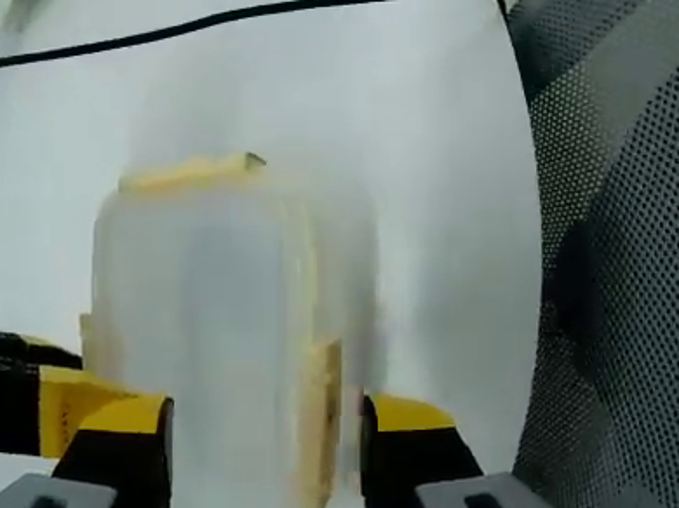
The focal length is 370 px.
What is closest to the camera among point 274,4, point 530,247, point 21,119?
point 530,247

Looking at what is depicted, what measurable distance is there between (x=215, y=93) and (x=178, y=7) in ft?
0.38

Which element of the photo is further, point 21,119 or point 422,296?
point 21,119

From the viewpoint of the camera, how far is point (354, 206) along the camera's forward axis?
188mm

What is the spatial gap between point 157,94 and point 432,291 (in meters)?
0.24

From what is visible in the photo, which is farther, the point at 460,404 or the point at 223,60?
the point at 223,60

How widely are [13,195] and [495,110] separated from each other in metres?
0.53

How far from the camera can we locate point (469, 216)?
16.9 cm

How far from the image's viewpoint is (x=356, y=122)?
189 millimetres

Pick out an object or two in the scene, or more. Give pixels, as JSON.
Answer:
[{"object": "container", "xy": [208, 378]}, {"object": "black cable", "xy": [242, 14]}, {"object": "mesh chair", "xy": [660, 239]}]

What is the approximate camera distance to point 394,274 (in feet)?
0.59

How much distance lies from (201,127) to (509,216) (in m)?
0.20

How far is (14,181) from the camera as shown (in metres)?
0.34

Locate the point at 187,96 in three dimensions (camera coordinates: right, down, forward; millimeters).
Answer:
(-107, -113, 230)

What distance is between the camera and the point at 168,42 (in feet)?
0.80

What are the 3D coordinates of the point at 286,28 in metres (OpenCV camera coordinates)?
(-0.031, -0.146, 0.206)

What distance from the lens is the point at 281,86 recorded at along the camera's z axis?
20.5 cm

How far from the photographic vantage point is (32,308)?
299mm
